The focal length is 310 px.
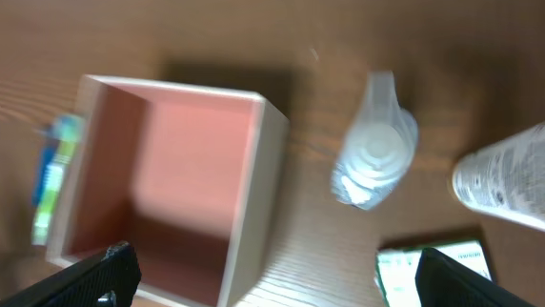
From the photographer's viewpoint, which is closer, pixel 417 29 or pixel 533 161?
pixel 533 161

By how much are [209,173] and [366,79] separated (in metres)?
0.21

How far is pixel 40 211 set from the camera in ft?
1.40

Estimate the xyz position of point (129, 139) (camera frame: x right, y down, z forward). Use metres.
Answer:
(-0.173, -0.017, 0.372)

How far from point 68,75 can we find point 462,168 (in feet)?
1.67

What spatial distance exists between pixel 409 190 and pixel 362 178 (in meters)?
0.13

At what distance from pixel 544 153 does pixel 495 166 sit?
0.153ft

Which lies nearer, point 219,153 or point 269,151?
point 269,151

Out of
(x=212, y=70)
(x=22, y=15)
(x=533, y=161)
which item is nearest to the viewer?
(x=533, y=161)

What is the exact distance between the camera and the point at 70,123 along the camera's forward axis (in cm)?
43.0

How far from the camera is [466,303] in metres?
0.07

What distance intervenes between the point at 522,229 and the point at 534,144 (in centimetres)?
16.3

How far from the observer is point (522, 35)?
29.2cm

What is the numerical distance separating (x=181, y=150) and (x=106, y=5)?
0.822 ft

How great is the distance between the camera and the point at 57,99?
1.471 ft

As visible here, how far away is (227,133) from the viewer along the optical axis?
0.36 meters

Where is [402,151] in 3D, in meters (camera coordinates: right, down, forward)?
(0.082, -0.001, 0.194)

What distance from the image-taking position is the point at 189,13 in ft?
1.31

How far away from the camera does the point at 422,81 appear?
0.31 metres

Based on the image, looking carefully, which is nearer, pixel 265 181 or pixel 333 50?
pixel 265 181

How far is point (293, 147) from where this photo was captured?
343 mm

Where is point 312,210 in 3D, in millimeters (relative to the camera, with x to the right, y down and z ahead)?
(42, 60, 329)

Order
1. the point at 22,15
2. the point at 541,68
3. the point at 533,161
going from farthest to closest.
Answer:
1. the point at 22,15
2. the point at 541,68
3. the point at 533,161
